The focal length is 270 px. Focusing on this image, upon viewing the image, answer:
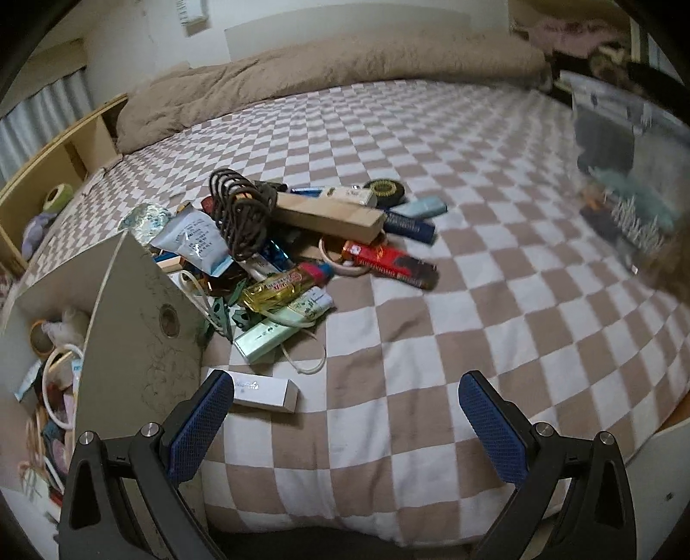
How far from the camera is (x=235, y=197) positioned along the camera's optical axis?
0.615ft

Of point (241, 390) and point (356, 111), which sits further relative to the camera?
point (356, 111)

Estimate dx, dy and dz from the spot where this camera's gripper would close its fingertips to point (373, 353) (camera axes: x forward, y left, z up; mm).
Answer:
(49, -17, -2)

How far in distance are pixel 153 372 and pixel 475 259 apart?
0.267 metres

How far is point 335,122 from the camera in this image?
49.5cm

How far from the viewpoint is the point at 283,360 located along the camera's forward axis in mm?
185

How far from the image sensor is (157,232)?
0.950 feet

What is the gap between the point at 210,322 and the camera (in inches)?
8.02

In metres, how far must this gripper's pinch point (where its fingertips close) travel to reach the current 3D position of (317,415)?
0.052

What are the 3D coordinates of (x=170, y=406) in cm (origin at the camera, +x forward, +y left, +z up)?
(14.0, 12.0, -7.4)

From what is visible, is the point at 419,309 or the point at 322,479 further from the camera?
the point at 419,309

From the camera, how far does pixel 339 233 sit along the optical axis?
0.226 metres

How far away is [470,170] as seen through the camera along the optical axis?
31.5 centimetres

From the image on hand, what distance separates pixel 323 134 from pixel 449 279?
0.414m

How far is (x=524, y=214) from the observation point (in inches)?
9.91

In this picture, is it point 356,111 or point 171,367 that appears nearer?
point 171,367

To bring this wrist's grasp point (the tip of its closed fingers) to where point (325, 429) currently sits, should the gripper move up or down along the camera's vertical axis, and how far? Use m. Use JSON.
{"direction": "down", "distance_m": 0.046}

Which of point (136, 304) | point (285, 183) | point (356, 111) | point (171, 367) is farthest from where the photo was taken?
point (356, 111)

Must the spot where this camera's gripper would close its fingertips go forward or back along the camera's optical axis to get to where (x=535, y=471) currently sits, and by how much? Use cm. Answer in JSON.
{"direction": "back", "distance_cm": 8.3}

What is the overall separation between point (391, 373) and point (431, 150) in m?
0.360

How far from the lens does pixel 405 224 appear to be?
9.53 inches

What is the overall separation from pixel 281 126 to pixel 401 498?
68.5 centimetres

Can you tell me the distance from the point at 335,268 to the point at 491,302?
134mm

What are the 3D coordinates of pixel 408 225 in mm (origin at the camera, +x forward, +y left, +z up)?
(241, -57, 68)

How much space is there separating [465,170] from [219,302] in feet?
1.143

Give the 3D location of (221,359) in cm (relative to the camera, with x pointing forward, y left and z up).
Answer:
(19.3, 10.1, -5.1)

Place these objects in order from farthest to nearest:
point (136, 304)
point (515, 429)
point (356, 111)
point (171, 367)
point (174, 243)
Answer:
point (356, 111) → point (174, 243) → point (171, 367) → point (136, 304) → point (515, 429)
